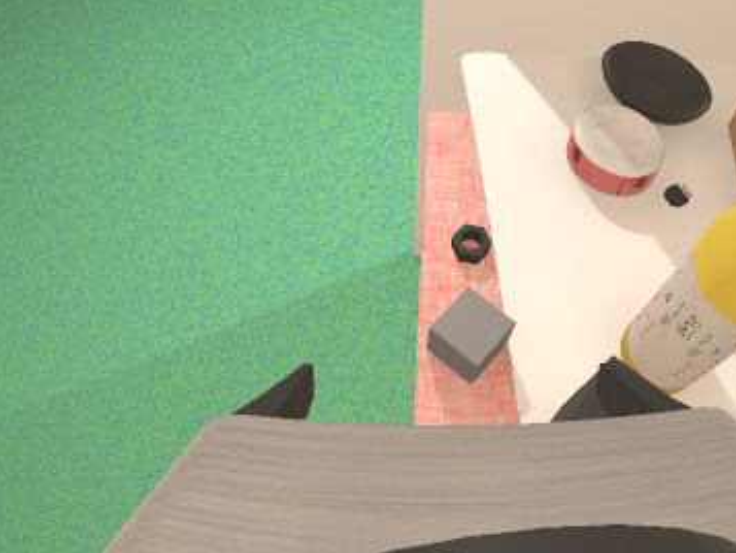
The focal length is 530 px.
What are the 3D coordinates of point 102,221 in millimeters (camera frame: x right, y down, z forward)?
(-735, -126, 1330)

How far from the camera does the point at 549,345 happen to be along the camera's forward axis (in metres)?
0.351

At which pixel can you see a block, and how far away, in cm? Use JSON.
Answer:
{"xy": [469, 335], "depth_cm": 32.0}

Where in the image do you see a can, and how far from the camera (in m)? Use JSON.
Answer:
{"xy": [615, 149], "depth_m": 0.387}

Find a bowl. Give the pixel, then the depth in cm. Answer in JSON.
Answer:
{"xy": [656, 83], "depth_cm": 46.9}

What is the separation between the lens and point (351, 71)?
61.69 inches

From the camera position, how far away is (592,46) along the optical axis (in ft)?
2.191

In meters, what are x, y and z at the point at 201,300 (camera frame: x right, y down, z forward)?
(-0.392, 0.063, 1.205)

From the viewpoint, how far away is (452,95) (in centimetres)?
79.1

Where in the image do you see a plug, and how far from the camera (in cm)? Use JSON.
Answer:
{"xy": [677, 194], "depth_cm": 39.5}

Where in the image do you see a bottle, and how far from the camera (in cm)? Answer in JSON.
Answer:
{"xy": [732, 281], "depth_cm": 21.1}

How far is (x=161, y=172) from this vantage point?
1.403 meters

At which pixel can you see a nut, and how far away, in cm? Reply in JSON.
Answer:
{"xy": [475, 236], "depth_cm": 39.2}

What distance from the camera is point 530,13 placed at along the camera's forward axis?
63.6cm

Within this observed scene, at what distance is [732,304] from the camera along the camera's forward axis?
0.710ft

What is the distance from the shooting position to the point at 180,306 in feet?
3.935
